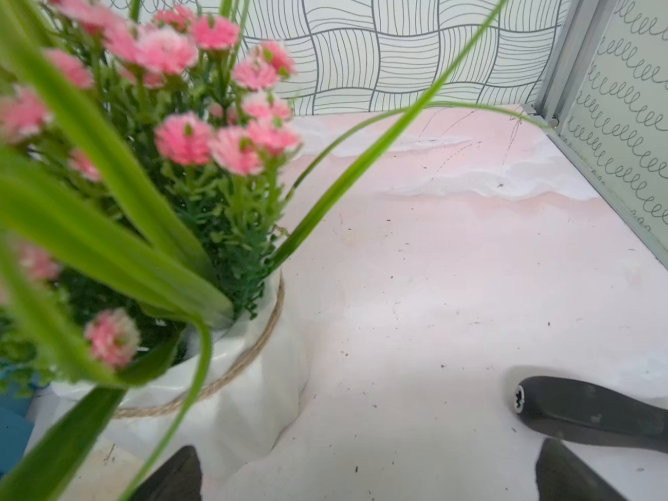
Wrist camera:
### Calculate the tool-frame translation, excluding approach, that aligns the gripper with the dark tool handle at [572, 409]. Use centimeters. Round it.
10 centimeters right, 4 centimeters down

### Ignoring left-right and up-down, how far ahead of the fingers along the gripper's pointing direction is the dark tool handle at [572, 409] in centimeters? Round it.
roughly 5 centimeters

